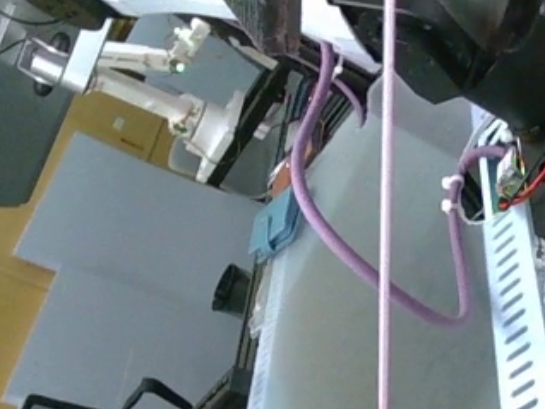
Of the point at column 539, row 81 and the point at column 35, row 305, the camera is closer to the point at column 539, row 81.
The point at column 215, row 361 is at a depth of 3.38 m.
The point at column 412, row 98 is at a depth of 0.63 m.
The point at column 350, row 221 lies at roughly 0.65 m from the camera.
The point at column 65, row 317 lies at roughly 3.26 m from the camera.
